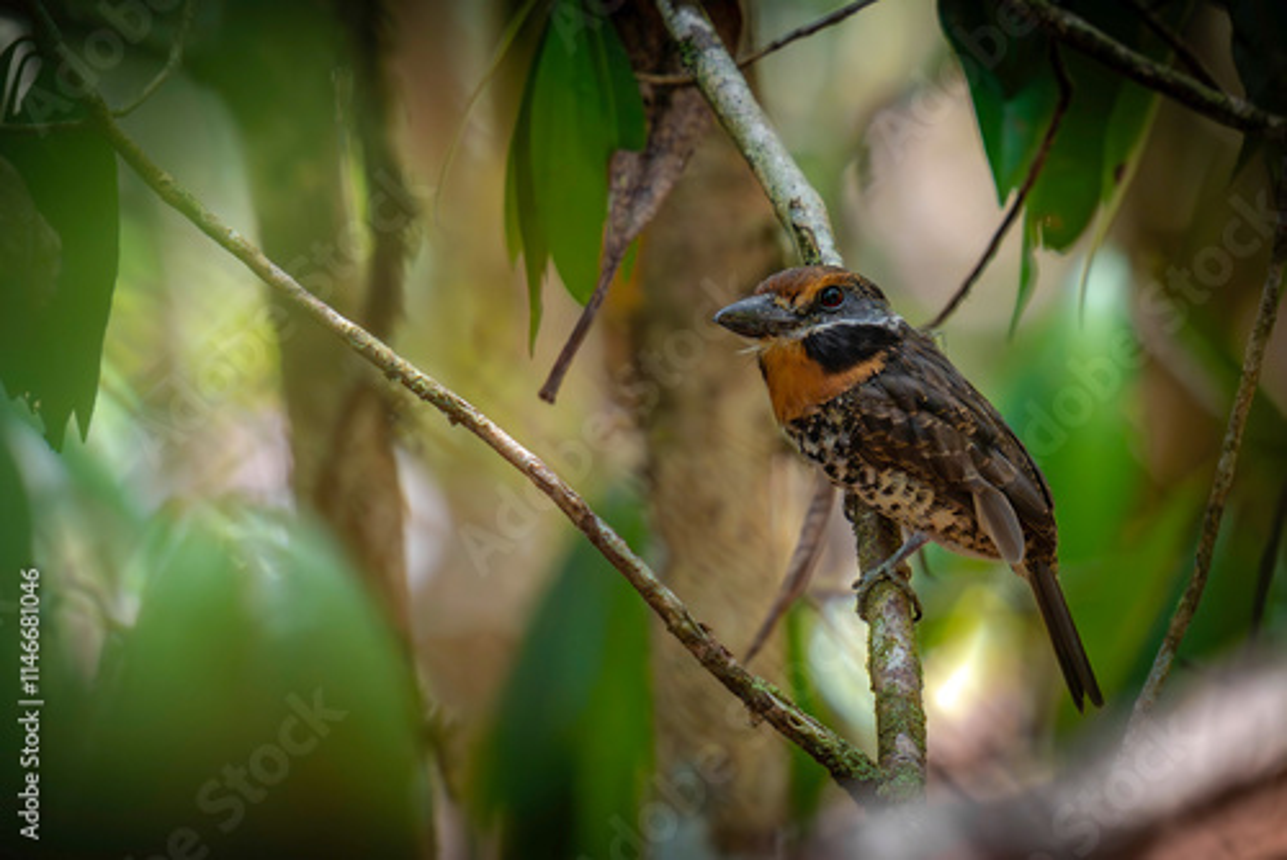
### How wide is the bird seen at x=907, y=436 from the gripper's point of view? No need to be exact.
48 mm

